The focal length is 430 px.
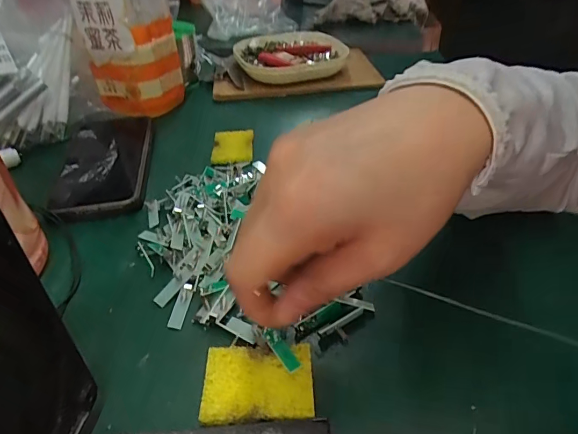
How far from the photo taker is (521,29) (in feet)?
0.781

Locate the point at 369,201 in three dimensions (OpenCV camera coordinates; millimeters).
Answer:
(31, -6, 163)

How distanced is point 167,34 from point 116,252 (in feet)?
0.882

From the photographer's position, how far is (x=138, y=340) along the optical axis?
25.3cm

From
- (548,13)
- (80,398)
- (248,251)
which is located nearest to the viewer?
(248,251)

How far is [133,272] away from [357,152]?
7.75 inches

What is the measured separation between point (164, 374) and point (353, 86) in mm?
404

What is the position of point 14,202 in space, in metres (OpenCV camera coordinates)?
(-0.173, -0.009, 0.271)

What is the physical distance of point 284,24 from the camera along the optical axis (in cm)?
70.4

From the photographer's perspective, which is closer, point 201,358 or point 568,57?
point 201,358

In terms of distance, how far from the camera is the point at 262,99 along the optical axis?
51.6 centimetres

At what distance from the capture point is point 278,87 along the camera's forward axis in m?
0.522

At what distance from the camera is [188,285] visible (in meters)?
0.276

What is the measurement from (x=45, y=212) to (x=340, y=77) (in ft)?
1.202

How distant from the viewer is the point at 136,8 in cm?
46.6

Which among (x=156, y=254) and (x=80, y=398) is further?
(x=156, y=254)

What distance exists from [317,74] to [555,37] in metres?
0.301

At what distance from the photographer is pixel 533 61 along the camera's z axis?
0.276m

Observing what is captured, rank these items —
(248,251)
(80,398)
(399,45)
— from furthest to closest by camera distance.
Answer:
1. (399,45)
2. (80,398)
3. (248,251)

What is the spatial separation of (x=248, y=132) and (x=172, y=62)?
0.133 metres

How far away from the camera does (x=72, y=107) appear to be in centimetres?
45.9

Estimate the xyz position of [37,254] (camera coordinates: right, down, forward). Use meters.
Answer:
(-0.170, 0.026, 0.290)

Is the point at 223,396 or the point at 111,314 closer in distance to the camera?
the point at 223,396
